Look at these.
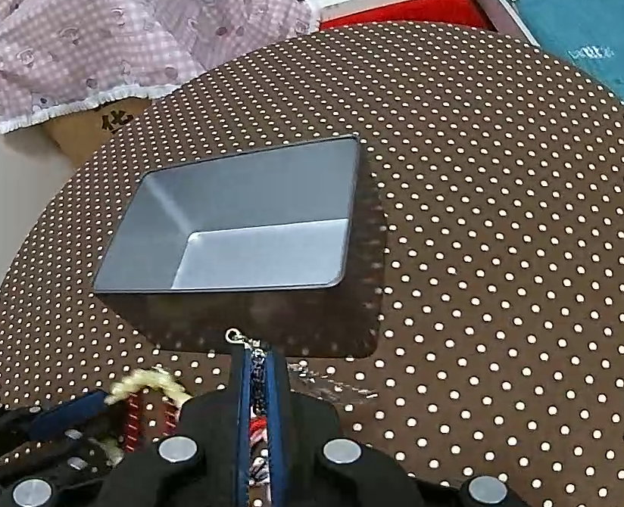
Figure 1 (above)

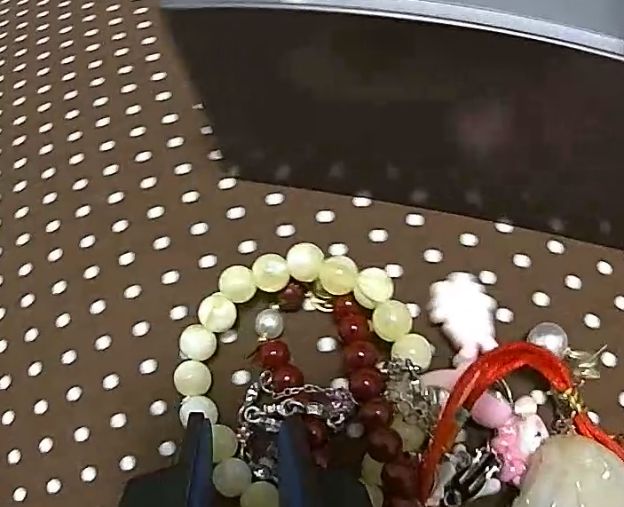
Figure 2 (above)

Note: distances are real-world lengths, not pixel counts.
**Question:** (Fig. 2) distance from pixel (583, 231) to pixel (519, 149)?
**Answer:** approximately 4.0 centimeters

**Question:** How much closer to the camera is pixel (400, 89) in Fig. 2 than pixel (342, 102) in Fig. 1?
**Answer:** 26.1 centimeters

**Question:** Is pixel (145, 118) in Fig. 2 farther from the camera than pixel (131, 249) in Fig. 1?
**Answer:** no

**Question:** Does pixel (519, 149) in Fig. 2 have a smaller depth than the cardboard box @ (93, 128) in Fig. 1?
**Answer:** yes

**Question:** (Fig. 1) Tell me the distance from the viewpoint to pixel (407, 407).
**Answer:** approximately 21.4 centimeters

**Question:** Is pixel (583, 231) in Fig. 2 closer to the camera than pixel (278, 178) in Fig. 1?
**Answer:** yes

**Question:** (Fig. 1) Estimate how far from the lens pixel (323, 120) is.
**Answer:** approximately 36.8 centimeters

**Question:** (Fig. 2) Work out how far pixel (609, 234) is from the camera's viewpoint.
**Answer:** approximately 14.1 centimeters

